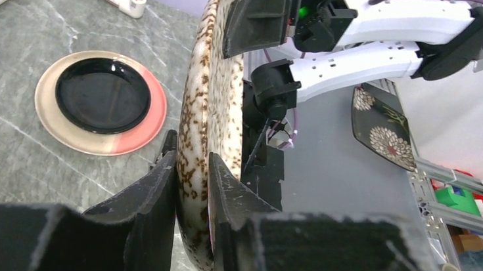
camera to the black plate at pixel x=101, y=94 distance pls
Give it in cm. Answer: 47.8 centimetres
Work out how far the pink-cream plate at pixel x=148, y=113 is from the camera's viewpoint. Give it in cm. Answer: 49.7 centimetres
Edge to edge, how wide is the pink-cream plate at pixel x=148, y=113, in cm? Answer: 20.9 centimetres
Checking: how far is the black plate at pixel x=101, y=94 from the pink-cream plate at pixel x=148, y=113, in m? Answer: 0.085 metres
